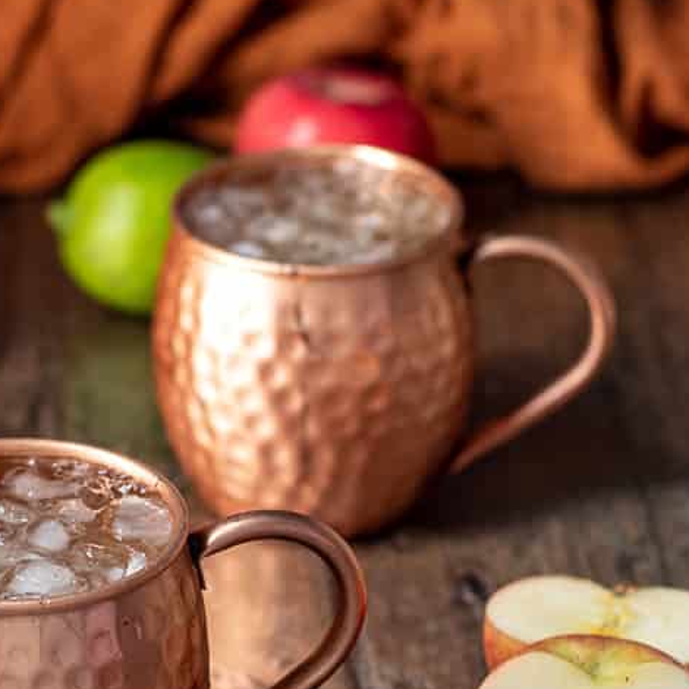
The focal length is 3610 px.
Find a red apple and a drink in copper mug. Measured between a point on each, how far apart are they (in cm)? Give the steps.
Red apple: at (334, 113), depth ≈ 120.2 cm
Drink in copper mug: at (53, 676), depth ≈ 85.4 cm
Gap across the image ≈ 19.0 cm
Depth gap = 120.2 - 85.4 = 34.8 cm
Total distance = √(gap across the image² + depth gap²) = √(19.0² + 34.8²) = 39.6 cm
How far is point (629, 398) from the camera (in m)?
1.14
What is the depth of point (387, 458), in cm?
103.6
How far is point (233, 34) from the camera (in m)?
1.27
